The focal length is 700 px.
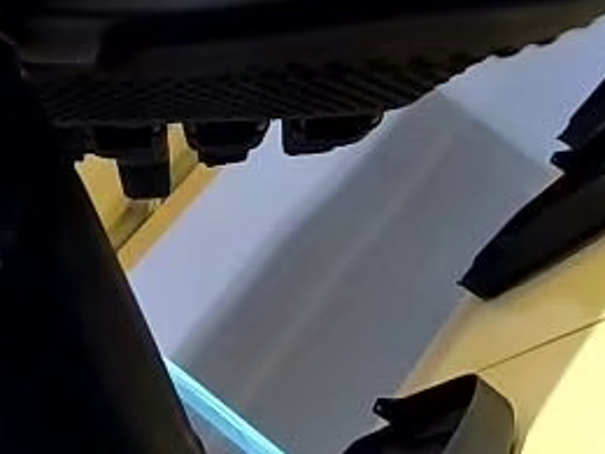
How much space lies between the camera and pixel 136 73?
0.197ft

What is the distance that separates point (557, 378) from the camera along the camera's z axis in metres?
0.50

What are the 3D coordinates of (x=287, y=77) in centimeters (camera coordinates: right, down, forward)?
(-0.2, -1.3, 6.5)

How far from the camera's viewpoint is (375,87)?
6.9 centimetres

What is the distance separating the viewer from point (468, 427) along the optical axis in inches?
18.73

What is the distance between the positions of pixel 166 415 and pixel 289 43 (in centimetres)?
3.7

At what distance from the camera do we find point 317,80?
67 mm

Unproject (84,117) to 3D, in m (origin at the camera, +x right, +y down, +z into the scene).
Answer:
(-0.022, -0.011, 0.069)

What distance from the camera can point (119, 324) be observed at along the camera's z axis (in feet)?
0.20

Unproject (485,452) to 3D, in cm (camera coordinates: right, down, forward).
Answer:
(11.1, 14.2, 46.5)

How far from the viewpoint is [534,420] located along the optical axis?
47.9 centimetres

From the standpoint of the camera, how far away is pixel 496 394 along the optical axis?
0.52m

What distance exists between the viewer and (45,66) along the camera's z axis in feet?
0.19
